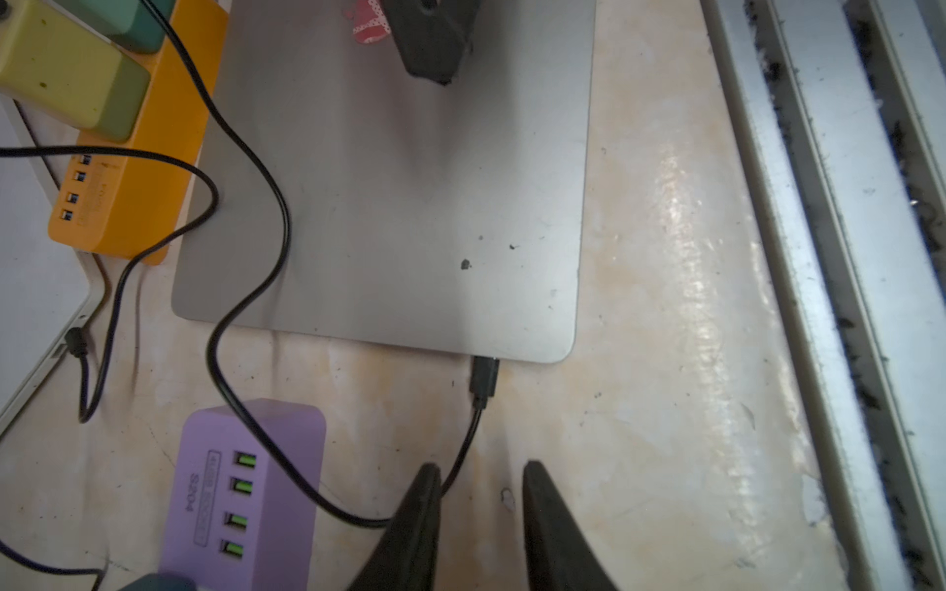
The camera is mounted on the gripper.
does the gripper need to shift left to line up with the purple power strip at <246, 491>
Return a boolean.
True
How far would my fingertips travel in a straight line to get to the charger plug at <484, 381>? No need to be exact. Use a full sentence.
From the fingertips, the distance to the charger plug at <484, 381> comes to 4 cm.
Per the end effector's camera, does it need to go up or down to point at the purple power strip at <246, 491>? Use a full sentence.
Going by the hand-eye camera, the hand must shift toward the purple power strip at <246, 491> down.
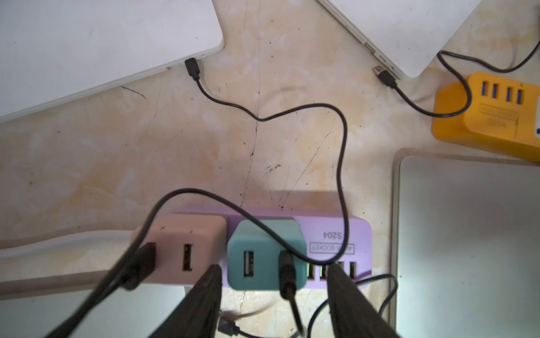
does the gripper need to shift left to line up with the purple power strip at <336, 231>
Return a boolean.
False
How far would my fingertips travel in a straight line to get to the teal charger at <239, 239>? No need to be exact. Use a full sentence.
From the fingertips, the distance to the teal charger at <239, 239> comes to 2 cm.
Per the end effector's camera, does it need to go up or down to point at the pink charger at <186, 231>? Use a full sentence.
Going by the hand-eye camera, the hand must shift toward the pink charger at <186, 231> up.
